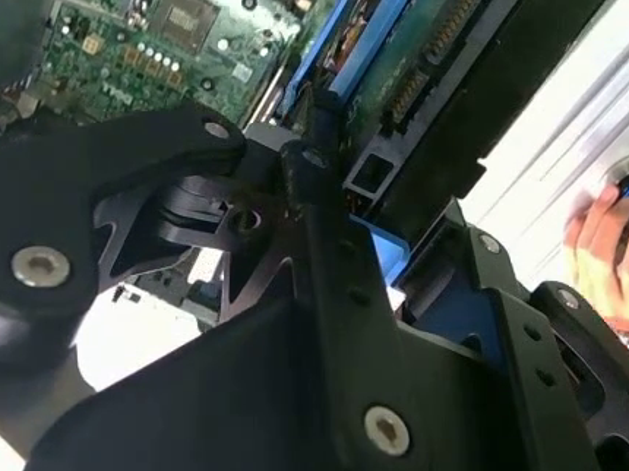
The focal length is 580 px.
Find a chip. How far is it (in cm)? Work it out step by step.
Location: (183, 19)
Endpoints: (157, 5), (209, 31)
Size in the image = sqrt((209 - 157)^2 + (31 - 5)^2) = 58 px
Real size: about 4.3 cm
Distance from the camera = focal length * real size / size in the image = 580 * 4.3 / 58 = 43.0 cm
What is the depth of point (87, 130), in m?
0.092
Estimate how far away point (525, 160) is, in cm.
49.7
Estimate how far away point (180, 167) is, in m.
0.099
